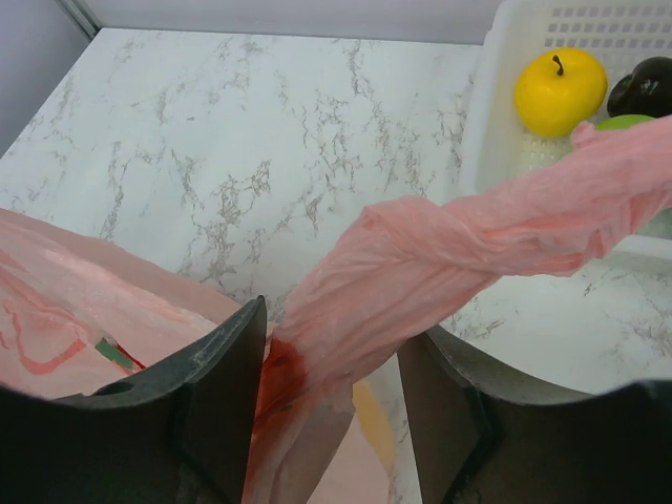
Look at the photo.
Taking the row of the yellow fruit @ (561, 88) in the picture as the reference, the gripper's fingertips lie below it.
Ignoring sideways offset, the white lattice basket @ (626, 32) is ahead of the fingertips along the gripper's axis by 322 mm.
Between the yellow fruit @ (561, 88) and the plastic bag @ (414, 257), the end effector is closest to the plastic bag.
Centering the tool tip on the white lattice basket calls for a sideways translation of 278 mm to the right.
